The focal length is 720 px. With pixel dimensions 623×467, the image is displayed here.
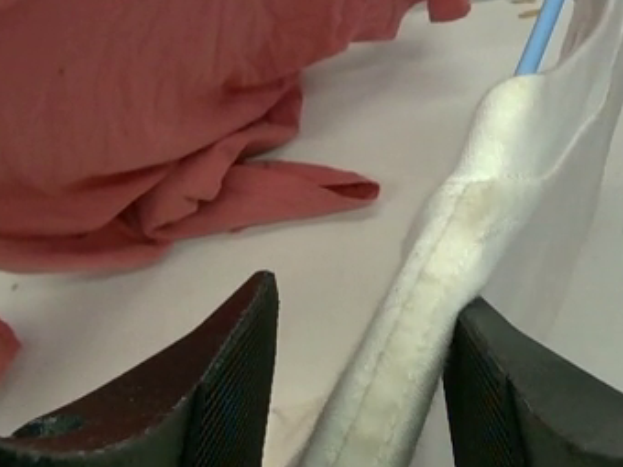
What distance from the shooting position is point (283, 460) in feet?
1.652

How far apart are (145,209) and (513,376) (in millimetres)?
463

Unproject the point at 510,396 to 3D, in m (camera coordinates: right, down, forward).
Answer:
(0.025, 0.020, 0.089)

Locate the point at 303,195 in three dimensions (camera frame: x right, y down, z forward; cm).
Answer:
(-0.6, -3.0, 56.0)

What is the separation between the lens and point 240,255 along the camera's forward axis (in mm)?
581

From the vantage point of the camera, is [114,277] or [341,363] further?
[114,277]

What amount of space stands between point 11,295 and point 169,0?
29.8 cm

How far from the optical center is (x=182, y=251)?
586mm

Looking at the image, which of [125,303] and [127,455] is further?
[125,303]

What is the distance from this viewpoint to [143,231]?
54.7cm

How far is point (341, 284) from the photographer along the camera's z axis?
22.11 inches

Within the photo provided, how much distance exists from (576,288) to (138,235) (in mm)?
335

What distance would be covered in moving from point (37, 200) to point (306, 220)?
0.218 metres

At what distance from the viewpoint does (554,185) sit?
154mm

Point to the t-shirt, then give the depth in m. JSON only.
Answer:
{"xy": [506, 171], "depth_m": 0.138}

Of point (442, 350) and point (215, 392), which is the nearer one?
point (215, 392)

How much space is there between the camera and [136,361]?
54.7 cm

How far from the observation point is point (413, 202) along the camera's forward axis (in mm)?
591
